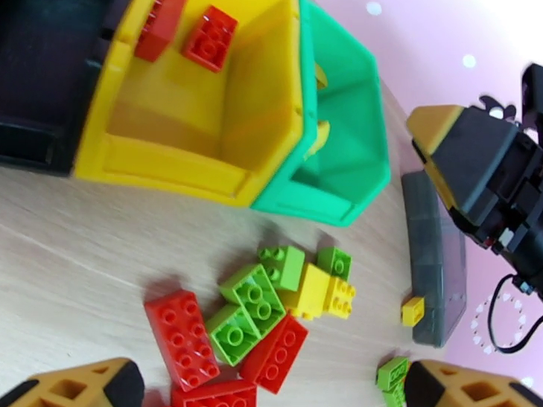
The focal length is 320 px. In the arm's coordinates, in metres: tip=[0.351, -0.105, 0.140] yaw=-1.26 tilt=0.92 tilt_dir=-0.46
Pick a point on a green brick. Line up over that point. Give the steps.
Green brick: pixel (235, 335)
Where the gripper would land: (137, 319)
Error right in the picture ≈ 0.067 m
Error up in the picture ≈ -0.013 m
Picture right, in the arm's axes = (cos(yaw), sin(yaw)) = (cos(-1.26), sin(-1.26)) = (0.306, -0.952)
Picture up, in the arm's axes = (-sin(yaw), cos(yaw)) = (0.952, 0.306)
Move = error right × picture right + error up × picture up = 0.067 × (0.306, -0.952) + (-0.013) × (0.952, 0.306) = (0.008, -0.068) m
Goal = tip + move = (0.351, -0.105) + (0.008, -0.068) = (0.359, -0.173) m
Distance to move = √(0.008² + (-0.068)²) = 0.068 m
Lined up to begin with (within 0.02 m)? 0.068 ≥ 0.02, so no
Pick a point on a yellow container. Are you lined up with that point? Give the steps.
Yellow container: pixel (172, 125)
Where the gripper would land: (137, 319)
Error right in the picture ≈ 0.015 m
Error up in the picture ≈ 0.136 m
Picture right, in the arm's axes = (cos(yaw), sin(yaw)) = (cos(-1.26), sin(-1.26)) = (0.306, -0.952)
Picture up, in the arm's axes = (-sin(yaw), cos(yaw)) = (0.952, 0.306)
Move = error right × picture right + error up × picture up = 0.015 × (0.306, -0.952) + 0.136 × (0.952, 0.306) = (0.134, 0.027) m
Goal = tip + move = (0.351, -0.105) + (0.134, 0.027) = (0.485, -0.078) m
Distance to move = √(0.134² + 0.027²) = 0.137 m
Lined up (within 0.02 m)? 0.137 ≥ 0.02, so no
